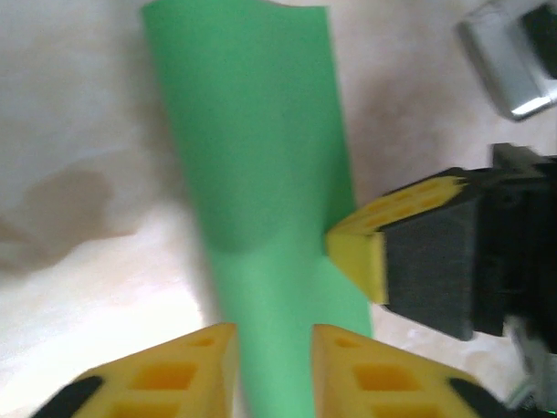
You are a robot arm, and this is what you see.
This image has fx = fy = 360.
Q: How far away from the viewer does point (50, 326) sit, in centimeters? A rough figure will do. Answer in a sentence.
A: The range from the camera to point (50, 326) is 11 centimeters.
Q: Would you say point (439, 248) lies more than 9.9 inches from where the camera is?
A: No
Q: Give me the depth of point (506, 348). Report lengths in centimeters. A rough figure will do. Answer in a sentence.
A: Seen from the camera, point (506, 348) lies at a depth of 32 centimeters.
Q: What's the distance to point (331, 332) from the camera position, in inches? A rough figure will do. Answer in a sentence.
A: Point (331, 332) sits 3 inches from the camera.
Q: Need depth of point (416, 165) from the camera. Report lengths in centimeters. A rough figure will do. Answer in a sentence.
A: Point (416, 165) lies at roughly 21 centimeters from the camera.
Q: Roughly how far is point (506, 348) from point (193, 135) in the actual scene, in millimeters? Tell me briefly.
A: Straight-line distance, point (506, 348) to point (193, 135): 334 millimeters.
